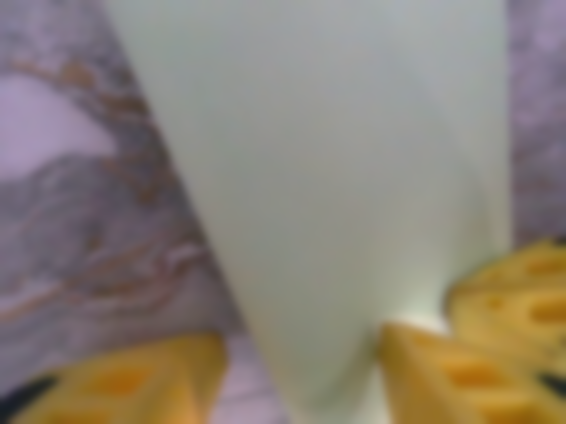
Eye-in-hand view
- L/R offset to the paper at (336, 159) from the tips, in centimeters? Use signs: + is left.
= -1.0
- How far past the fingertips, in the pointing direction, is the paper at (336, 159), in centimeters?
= 1.2
